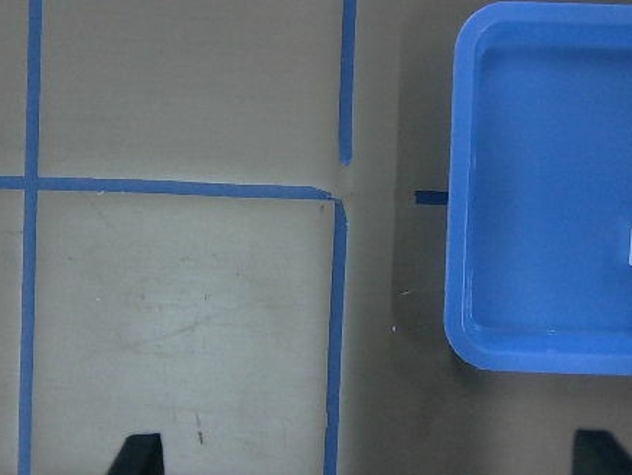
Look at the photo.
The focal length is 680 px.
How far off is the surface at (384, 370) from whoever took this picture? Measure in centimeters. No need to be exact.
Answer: 53 centimeters from the camera.
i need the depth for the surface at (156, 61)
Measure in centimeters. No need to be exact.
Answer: Estimated at 50 centimeters.
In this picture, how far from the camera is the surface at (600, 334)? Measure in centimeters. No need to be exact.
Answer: Depth: 51 centimeters.
